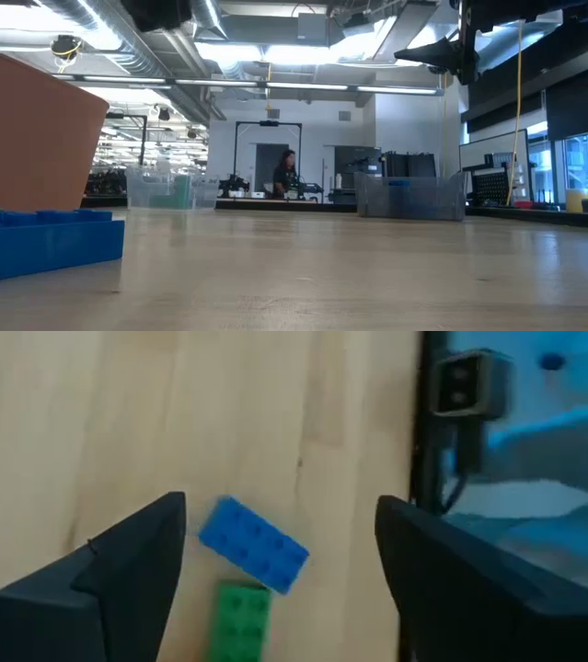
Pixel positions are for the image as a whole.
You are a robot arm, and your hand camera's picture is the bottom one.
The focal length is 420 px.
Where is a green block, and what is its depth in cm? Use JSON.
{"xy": [240, 621], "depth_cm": 25.8}
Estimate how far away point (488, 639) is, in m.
0.064
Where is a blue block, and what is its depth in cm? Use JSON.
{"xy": [253, 543], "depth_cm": 26.7}
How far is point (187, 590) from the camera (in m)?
0.270
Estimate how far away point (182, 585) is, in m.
0.269
